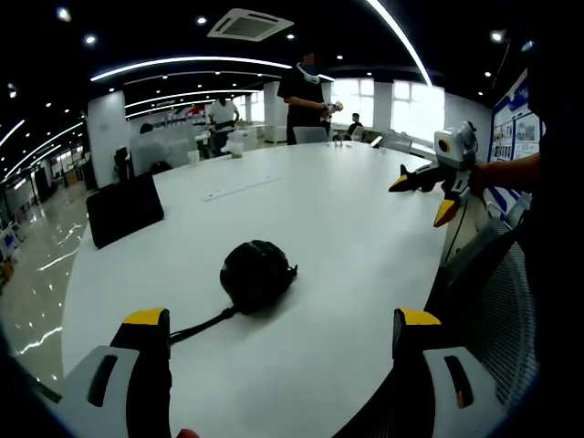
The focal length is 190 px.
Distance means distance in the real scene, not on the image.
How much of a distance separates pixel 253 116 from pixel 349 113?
3.323 meters

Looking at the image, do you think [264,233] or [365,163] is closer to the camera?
[264,233]

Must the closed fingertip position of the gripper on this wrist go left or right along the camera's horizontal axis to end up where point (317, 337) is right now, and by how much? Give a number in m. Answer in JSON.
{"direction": "right", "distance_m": 0.034}

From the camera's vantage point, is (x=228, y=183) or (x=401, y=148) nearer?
(x=228, y=183)

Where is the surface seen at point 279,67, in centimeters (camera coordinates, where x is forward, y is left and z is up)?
(421.7, 20.6, 446.0)

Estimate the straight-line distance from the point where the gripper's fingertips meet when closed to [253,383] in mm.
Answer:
130

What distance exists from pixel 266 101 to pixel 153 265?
6787mm

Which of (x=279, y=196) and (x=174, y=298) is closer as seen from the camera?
(x=174, y=298)

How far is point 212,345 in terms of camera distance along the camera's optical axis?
0.190m

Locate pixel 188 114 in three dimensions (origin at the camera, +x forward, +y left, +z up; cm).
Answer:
(511.9, 330.4, 361.2)

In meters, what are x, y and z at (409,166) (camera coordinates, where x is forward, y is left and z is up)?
(1.075, -0.829, 0.376)

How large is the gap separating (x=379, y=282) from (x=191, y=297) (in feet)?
0.976

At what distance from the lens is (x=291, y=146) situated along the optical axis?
144.1cm

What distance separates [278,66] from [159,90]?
12.560 feet

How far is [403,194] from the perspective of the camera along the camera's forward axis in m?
0.616

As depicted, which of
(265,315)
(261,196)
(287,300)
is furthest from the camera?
(261,196)

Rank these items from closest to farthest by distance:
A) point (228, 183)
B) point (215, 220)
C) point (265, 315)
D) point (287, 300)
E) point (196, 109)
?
point (265, 315) < point (287, 300) < point (215, 220) < point (228, 183) < point (196, 109)

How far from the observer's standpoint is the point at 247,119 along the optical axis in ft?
19.772

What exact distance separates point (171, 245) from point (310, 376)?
14.04 inches

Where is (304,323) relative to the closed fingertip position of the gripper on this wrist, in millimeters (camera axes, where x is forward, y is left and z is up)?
(109, -19, -73)

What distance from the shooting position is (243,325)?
220 mm

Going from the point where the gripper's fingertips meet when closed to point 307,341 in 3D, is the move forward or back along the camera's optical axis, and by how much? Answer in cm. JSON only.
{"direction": "forward", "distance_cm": 8.6}

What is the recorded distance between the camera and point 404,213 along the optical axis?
1.593 ft

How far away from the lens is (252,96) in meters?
5.783

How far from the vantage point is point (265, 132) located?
5757 mm

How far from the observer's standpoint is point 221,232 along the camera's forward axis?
0.405m

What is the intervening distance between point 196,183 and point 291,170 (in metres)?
0.405
